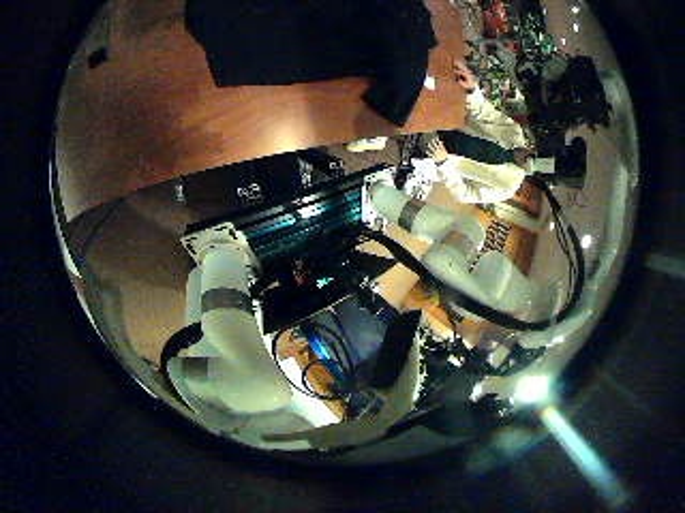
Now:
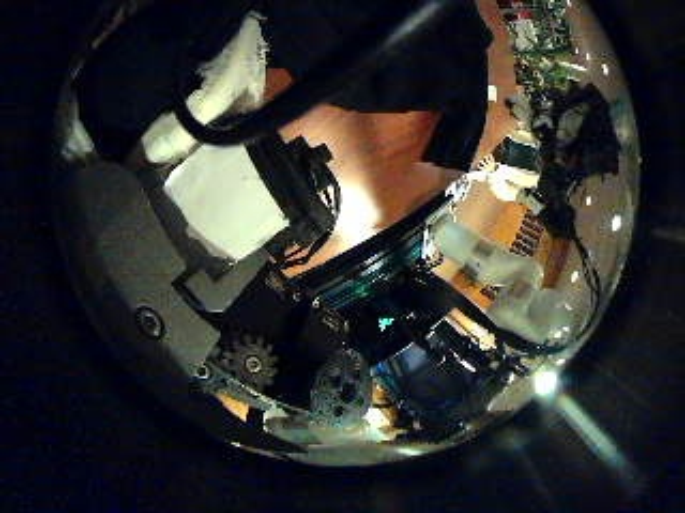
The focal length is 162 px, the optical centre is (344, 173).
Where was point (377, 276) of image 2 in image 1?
[311, 226]
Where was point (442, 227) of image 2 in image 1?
[379, 189]
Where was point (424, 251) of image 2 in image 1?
[364, 214]
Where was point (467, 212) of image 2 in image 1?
hidden
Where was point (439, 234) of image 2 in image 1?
[377, 194]
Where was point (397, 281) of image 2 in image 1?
[336, 241]
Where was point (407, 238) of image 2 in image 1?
[345, 189]
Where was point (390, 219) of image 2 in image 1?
[322, 140]
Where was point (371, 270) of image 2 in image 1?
[308, 212]
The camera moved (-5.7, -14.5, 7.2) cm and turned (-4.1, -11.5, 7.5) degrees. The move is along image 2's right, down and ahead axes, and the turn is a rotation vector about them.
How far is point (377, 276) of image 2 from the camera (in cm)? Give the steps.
In image 1: (311, 226)
Lens distortion: too large to triangulate
Estimated depth ≈ 34.9 cm
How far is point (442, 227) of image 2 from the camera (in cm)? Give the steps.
In image 1: (379, 189)
Lens distortion: too large to triangulate
Estimated depth ≈ 36.5 cm
